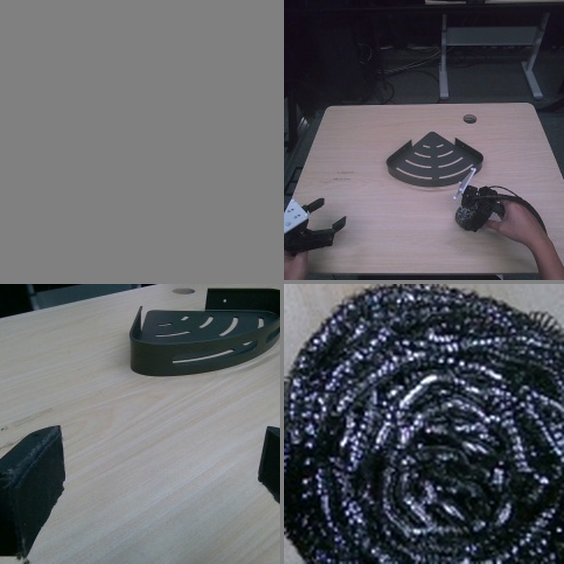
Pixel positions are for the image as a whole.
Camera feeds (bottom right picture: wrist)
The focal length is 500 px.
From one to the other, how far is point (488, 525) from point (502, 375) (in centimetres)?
1.9

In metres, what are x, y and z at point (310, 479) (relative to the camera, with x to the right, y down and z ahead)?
(-0.015, 0.007, 0.067)

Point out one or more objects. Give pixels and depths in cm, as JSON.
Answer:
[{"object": "steel-wool scourer", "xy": [444, 470], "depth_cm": 6.4}]

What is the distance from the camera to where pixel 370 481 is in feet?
0.213

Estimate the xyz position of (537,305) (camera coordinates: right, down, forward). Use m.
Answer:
(0.025, -0.026, 0.114)

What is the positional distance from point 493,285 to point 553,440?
0.193 feet

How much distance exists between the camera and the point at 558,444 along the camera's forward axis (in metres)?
0.065

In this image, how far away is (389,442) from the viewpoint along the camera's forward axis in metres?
0.065

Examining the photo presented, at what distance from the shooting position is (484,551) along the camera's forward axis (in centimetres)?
6.6

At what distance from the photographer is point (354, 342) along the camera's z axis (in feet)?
0.223

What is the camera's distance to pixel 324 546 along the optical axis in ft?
0.222

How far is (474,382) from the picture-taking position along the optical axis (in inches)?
2.51

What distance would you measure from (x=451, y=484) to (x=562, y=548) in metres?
0.017

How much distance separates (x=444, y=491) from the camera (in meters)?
0.064
